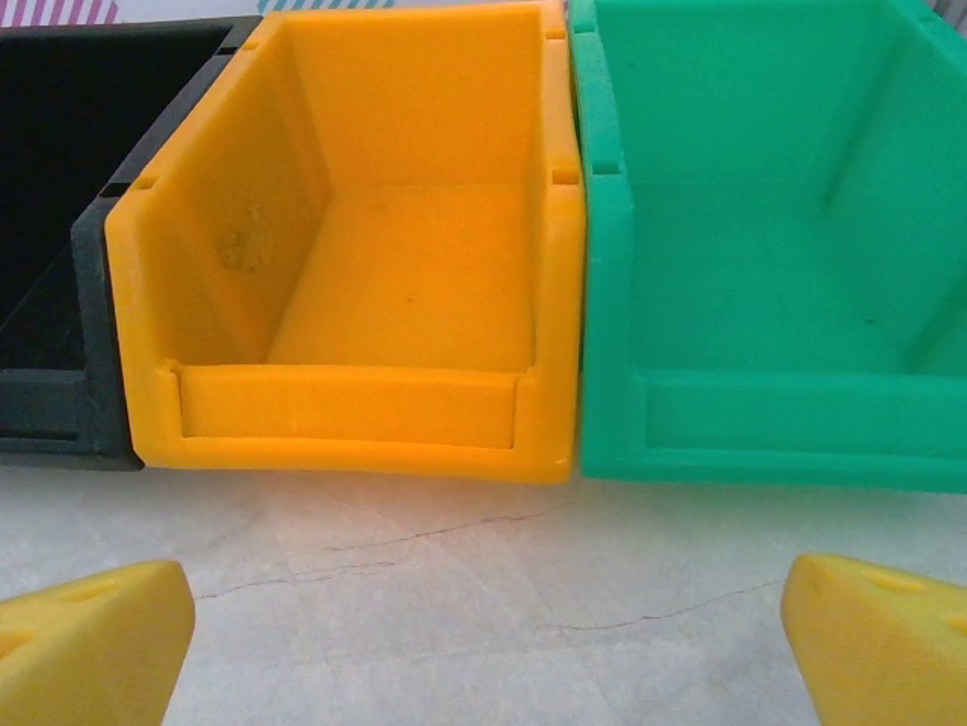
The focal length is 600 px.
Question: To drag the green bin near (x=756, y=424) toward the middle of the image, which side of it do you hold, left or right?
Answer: Left

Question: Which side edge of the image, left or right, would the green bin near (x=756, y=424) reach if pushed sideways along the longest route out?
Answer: Left

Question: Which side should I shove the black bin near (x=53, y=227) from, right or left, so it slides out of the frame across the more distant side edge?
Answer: Left

